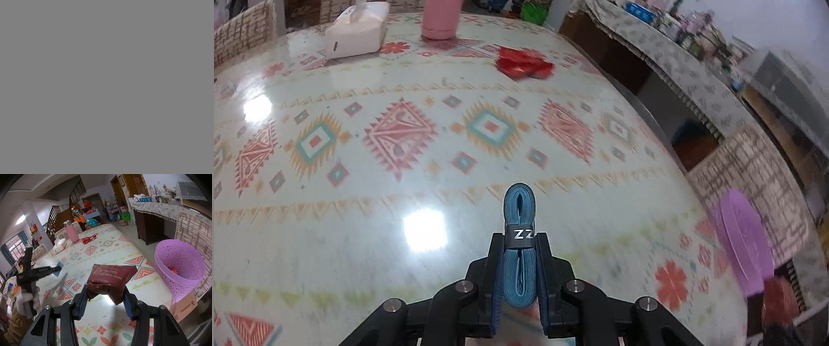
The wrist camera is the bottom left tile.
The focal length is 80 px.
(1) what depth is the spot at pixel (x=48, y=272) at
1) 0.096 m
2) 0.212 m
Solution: 2
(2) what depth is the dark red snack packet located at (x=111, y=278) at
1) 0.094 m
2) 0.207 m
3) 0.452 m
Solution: 1
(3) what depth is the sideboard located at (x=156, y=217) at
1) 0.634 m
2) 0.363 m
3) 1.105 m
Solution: 3
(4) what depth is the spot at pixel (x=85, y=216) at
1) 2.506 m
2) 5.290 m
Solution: 1
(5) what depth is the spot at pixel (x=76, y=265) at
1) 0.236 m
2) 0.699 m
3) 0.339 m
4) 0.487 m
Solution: 3
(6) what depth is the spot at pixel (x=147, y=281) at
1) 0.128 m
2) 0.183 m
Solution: 2
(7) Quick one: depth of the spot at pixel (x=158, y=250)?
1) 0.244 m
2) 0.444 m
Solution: 1
